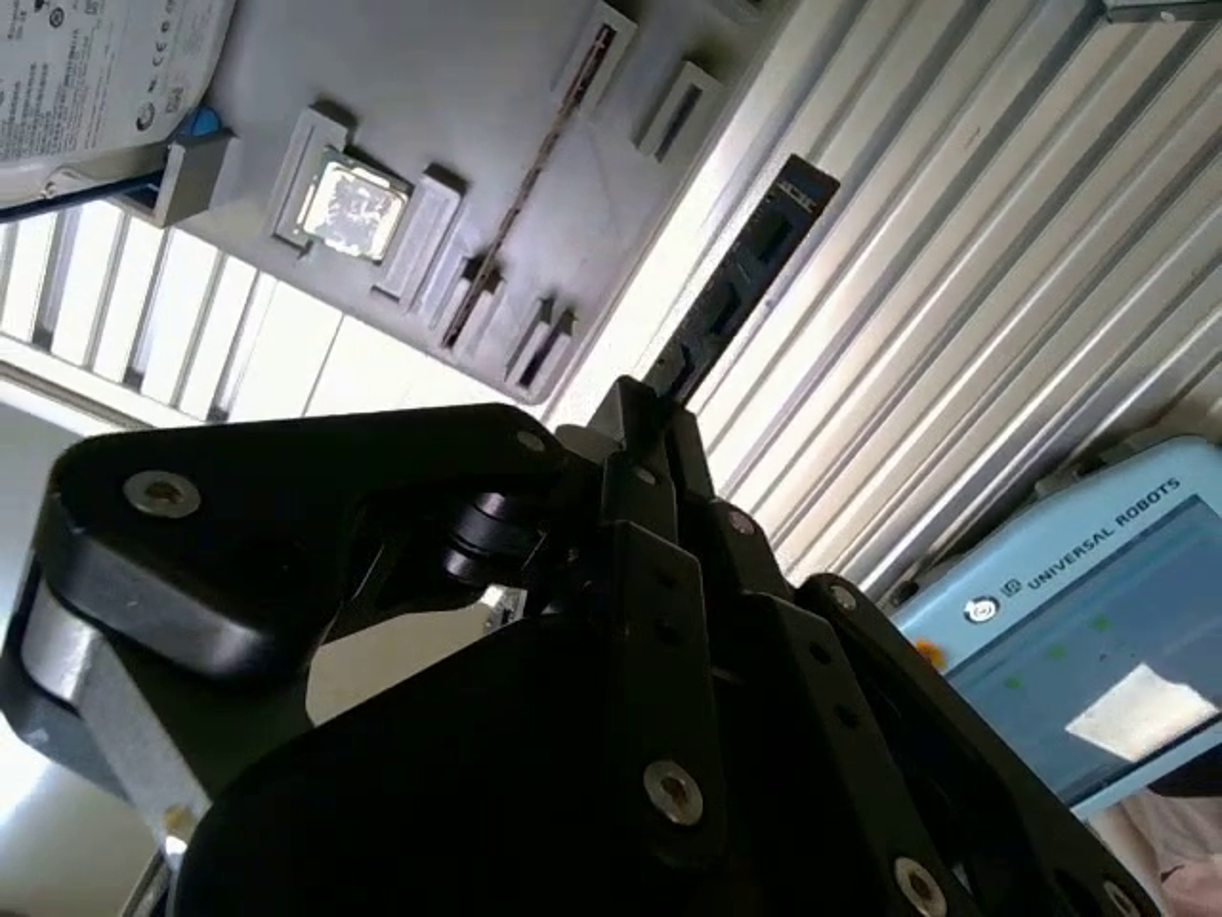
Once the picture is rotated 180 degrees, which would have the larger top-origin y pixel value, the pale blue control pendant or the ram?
the ram

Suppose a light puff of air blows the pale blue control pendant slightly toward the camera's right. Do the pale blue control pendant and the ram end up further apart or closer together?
further apart

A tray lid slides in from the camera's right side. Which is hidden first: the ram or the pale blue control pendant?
the pale blue control pendant

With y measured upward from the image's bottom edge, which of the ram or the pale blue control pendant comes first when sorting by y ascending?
the pale blue control pendant

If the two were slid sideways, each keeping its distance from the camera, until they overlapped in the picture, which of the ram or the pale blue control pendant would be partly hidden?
the pale blue control pendant

